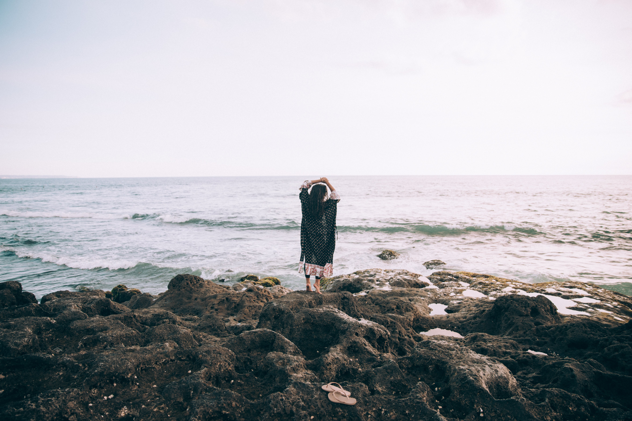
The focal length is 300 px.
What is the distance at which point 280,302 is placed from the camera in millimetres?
4168

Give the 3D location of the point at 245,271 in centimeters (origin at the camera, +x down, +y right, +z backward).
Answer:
(209, -240, -1015)

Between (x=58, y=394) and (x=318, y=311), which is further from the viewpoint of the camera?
(x=318, y=311)

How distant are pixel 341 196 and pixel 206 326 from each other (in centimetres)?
3824

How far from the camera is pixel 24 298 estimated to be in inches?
181

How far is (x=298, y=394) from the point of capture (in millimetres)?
2369

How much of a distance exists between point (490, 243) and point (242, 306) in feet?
41.3

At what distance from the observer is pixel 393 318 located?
4.16m

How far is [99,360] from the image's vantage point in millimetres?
2666

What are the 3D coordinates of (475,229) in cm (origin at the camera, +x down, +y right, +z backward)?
(108, 913, -1694)

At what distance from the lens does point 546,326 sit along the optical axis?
3.93 metres

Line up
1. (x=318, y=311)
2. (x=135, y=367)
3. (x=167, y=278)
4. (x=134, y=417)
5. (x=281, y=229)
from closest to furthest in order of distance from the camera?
(x=134, y=417)
(x=135, y=367)
(x=318, y=311)
(x=167, y=278)
(x=281, y=229)

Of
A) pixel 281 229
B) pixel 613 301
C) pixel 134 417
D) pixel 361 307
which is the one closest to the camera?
pixel 134 417

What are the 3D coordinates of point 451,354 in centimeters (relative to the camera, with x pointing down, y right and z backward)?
(144, 136, -298)

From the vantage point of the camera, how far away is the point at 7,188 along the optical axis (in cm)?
6600

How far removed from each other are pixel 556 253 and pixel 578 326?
9.91m

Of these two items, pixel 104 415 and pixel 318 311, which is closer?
pixel 104 415

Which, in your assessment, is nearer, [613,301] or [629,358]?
[629,358]

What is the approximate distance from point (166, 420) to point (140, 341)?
56.9 inches

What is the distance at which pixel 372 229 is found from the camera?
18031mm

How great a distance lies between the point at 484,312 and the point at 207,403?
4.25 metres

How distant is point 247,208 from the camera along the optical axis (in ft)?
92.9

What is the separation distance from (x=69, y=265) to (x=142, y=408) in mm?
11385
